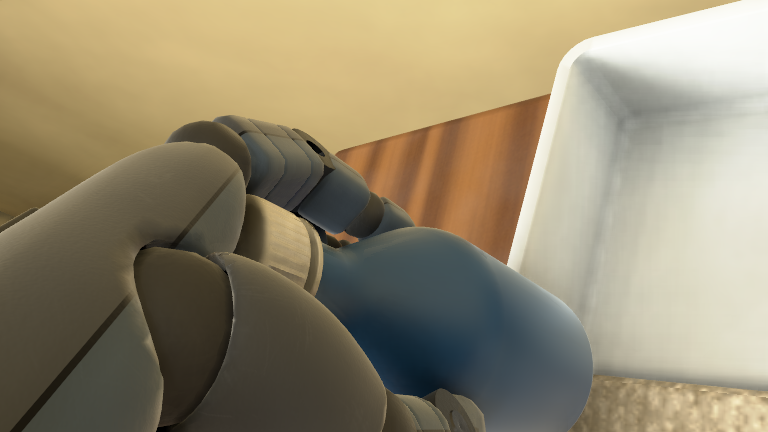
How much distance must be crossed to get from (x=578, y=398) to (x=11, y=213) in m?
2.31

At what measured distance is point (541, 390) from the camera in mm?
159

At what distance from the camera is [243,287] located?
0.244 feet

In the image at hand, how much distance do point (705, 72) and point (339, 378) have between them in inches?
9.04

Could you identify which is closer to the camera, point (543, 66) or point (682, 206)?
point (682, 206)

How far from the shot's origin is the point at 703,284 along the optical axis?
0.23 m

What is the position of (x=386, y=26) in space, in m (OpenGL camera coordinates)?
(0.003, 0.219, -0.660)

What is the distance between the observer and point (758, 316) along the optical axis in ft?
0.70

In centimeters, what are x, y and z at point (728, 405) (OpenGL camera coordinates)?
(12.0, -6.6, -19.9)

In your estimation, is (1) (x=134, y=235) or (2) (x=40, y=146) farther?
(2) (x=40, y=146)

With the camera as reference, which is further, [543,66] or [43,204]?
[43,204]

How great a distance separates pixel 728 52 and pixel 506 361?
168 mm

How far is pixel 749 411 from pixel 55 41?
0.97 meters

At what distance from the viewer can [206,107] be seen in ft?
3.11

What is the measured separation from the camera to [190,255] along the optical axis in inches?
2.99

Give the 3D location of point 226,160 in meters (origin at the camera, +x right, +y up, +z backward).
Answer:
(-0.029, 0.010, -0.105)

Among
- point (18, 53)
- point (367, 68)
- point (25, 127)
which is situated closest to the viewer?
point (367, 68)

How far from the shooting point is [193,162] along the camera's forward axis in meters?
0.10

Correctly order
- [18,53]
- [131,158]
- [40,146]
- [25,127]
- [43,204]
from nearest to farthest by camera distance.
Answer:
[131,158]
[18,53]
[25,127]
[40,146]
[43,204]

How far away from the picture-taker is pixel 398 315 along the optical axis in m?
0.13

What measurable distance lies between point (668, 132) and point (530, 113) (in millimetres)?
88

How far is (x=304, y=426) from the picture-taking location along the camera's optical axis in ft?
0.25

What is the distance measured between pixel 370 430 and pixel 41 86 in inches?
45.21
